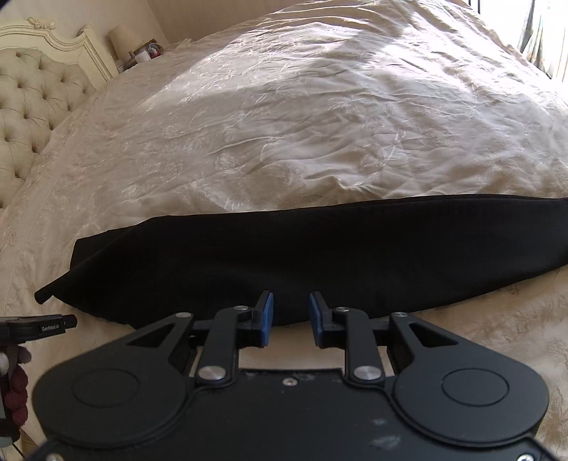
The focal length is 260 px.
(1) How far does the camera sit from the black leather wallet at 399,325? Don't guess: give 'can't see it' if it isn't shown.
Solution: can't see it
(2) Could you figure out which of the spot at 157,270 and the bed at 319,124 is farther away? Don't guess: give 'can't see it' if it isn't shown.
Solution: Comparing how far the spot at 157,270 and the bed at 319,124 are from the camera, the farther is the bed at 319,124.
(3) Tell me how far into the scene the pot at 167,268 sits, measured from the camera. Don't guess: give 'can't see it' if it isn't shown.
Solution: can't see it
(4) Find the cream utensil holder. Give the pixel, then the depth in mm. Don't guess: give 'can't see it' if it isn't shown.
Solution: can't see it
